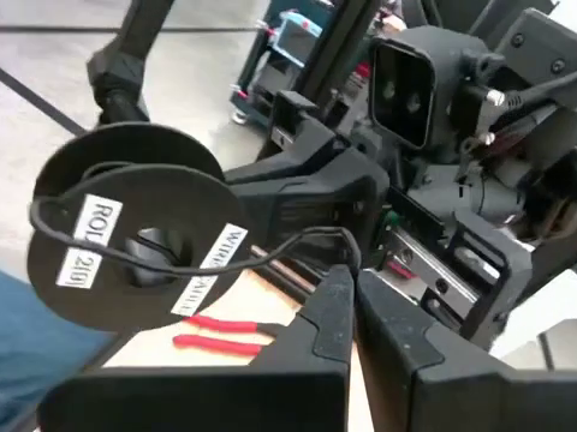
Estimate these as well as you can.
Of the two, the surface at (454, 113) and the surface at (570, 331), which one is farther back? Return JSON.
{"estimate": "surface at (570, 331)"}

dist the surface at (298, 186) to the surface at (570, 331) in centimetres? Return JSON.
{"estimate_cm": 324.0}

Using depth, how far is the spool seen at (124, 240) from the surface at (406, 409) in centimetres? Return JSON.
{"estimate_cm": 9.3}

So how far away from us is the spool seen at (124, 240) in this picture in centimetres? Return JSON.
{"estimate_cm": 12.0}

9 cm — is the surface at (298, 186) closer than that to the camera? Return JSON.
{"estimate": false}

